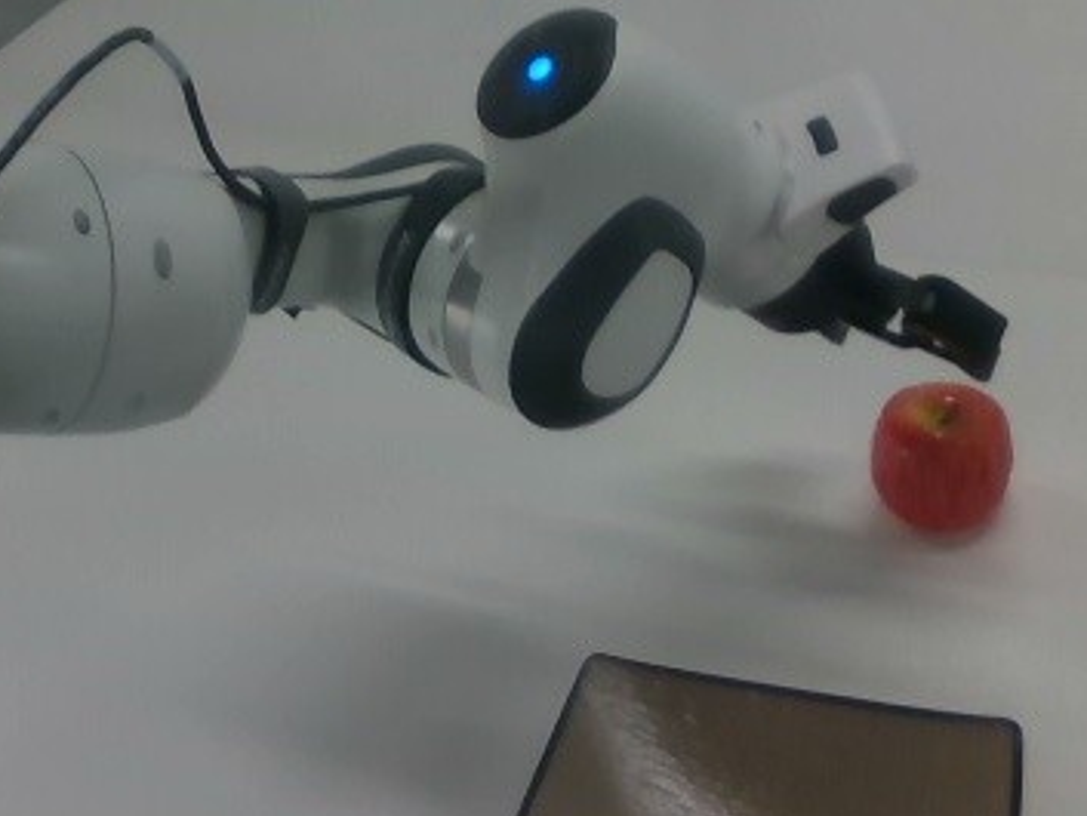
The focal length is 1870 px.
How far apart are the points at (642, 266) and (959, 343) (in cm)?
22.1
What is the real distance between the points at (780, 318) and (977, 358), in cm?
10.4
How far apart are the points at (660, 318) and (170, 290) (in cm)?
25.2
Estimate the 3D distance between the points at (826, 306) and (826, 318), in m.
0.010
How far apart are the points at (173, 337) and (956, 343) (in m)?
0.445
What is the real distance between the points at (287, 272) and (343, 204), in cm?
4.3
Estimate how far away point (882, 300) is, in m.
0.936
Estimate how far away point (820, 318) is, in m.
0.925
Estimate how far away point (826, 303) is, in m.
0.916
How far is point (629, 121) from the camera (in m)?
0.788
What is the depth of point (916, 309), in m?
0.919
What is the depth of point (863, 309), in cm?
94.2
